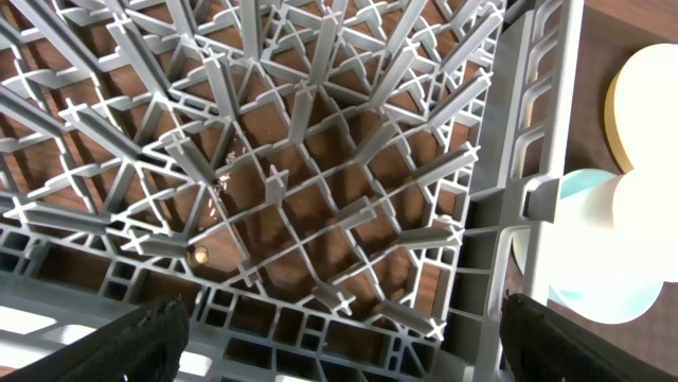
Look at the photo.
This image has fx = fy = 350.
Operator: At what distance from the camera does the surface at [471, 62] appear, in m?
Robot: 0.323 m
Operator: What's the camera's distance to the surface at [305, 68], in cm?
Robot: 29.3 cm
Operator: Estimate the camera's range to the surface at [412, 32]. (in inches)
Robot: 12.4 in
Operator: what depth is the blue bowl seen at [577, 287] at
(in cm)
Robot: 27.9 cm
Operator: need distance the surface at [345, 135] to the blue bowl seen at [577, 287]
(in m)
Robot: 0.227 m
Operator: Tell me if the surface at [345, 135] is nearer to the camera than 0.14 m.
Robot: No
